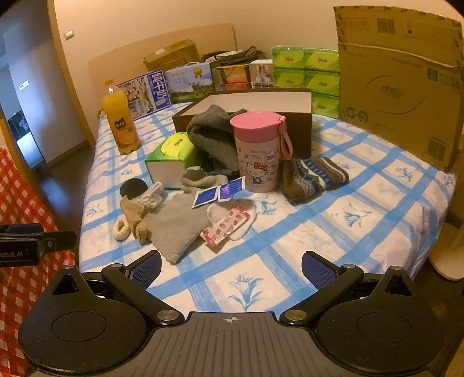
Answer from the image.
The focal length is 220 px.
What is the true length of the Hello Kitty cup, not its size in pixels? Measure in centimeters.
Answer: 15.4 cm
how wide the Hello Kitty cup is? Measure in centimeters.
Answer: 10.1 cm
Which of the two, the dark grey towel at pixel (210, 131) or the red-patterned packet at pixel (221, 229), is further from the camera?
Answer: The dark grey towel
